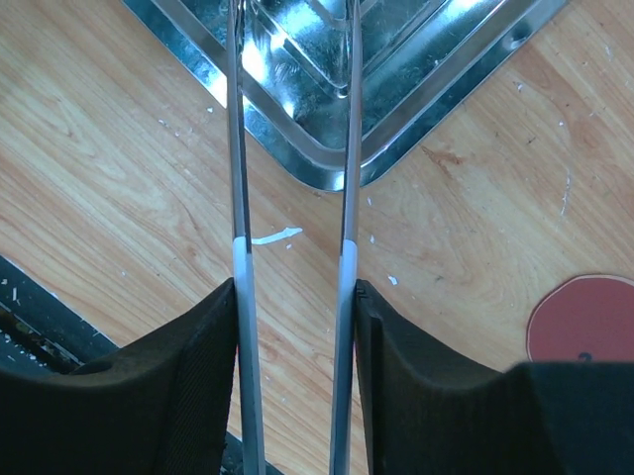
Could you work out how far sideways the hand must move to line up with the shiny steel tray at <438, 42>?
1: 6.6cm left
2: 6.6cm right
2: 6.6cm right
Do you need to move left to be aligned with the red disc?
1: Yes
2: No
2: No
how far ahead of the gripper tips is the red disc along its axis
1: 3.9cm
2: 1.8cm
1: 3.9cm
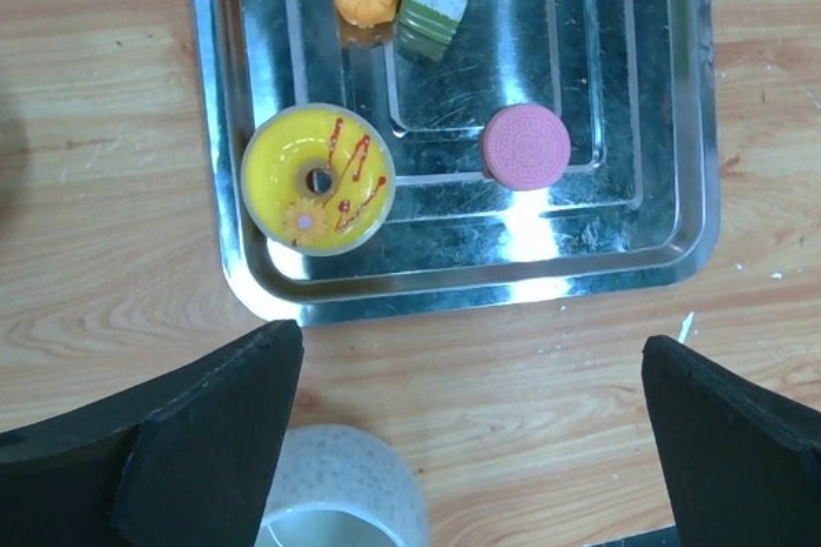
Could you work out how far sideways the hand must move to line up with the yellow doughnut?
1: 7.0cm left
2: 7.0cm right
1: 7.0cm left
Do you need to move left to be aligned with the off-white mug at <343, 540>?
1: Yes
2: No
1: Yes
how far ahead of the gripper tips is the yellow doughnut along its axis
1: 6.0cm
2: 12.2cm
2: 12.2cm
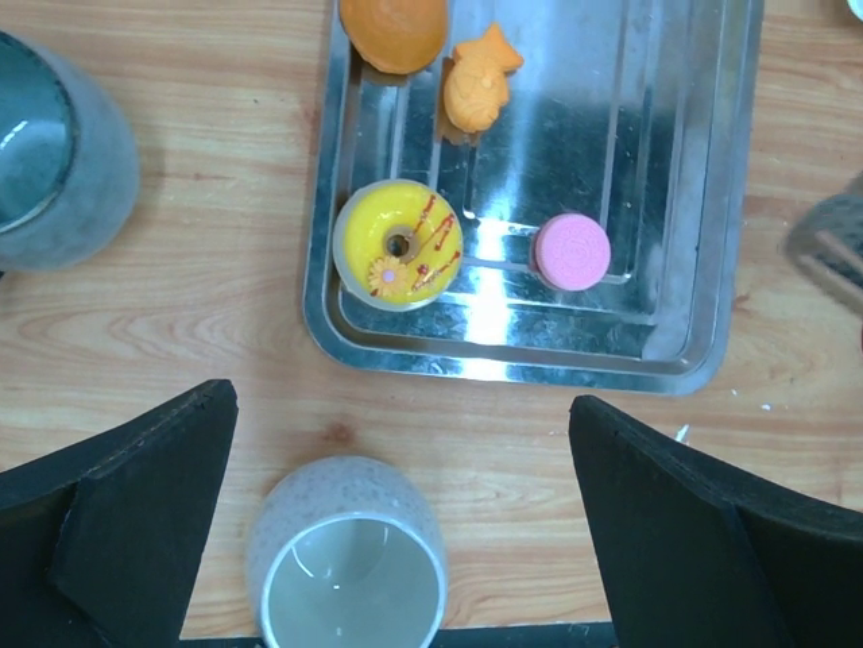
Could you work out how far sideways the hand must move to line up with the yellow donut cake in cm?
0.6cm left
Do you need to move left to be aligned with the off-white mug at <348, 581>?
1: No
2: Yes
2: Yes
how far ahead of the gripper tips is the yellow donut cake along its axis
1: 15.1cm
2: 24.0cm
1: 15.1cm
